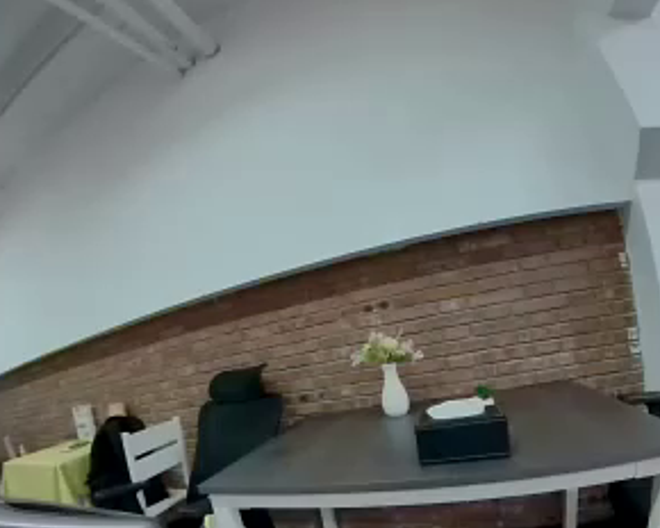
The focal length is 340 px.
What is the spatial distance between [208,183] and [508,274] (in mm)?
1419

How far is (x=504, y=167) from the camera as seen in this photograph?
130.0 centimetres

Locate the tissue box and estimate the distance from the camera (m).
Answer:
(465, 438), 0.642 m

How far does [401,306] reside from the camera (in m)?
1.447

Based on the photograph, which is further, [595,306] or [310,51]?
[310,51]

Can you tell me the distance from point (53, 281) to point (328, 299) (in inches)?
73.93

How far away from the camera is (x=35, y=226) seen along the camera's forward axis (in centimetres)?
211.6

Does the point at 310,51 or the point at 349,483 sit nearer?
the point at 349,483

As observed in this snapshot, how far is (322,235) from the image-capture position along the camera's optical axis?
1.464 meters

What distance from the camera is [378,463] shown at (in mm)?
732

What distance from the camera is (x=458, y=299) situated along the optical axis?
4.547 feet

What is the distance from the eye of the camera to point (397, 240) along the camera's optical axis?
4.502ft

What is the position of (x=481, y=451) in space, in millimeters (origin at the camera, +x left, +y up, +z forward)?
(-335, -387, 625)

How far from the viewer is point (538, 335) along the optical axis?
1263 millimetres

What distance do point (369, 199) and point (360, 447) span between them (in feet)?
3.151

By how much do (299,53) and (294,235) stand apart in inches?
36.39

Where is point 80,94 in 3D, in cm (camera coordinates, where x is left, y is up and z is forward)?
(168.5, 129.1, 212.4)

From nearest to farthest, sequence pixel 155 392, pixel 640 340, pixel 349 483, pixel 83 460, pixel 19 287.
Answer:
pixel 349 483 → pixel 640 340 → pixel 83 460 → pixel 155 392 → pixel 19 287
